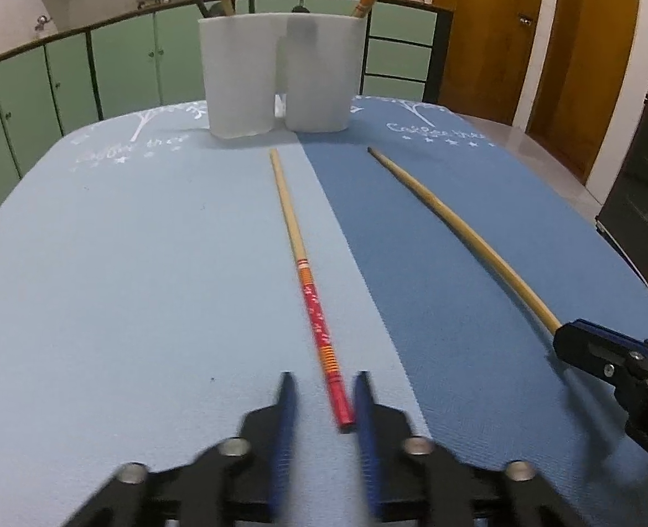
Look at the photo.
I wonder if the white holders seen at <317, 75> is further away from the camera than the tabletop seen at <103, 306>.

yes

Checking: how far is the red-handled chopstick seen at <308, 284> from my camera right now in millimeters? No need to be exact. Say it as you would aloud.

one hundred sixty-one millimetres

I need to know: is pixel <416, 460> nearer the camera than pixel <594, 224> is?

yes

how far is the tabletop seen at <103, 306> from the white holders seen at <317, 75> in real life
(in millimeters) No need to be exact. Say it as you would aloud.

two hundred sixty millimetres

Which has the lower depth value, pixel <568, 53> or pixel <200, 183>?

pixel <200, 183>

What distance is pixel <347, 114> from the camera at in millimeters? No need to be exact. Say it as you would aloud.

three hundred twenty-four millimetres

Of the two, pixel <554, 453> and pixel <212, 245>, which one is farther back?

pixel <212, 245>

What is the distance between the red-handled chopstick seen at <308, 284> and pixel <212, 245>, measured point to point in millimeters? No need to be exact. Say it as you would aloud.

sixty-three millimetres

